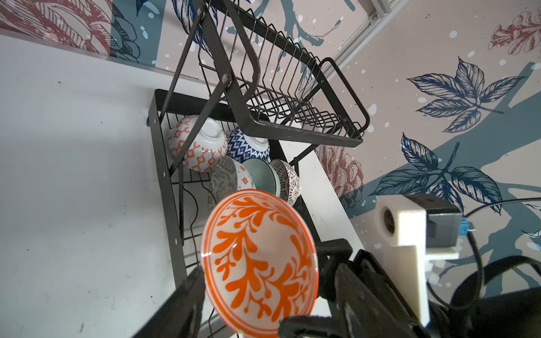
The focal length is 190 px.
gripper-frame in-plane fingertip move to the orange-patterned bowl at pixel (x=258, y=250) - left 1.1 cm; down 6.5 cm
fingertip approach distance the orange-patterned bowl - 6.8 cm
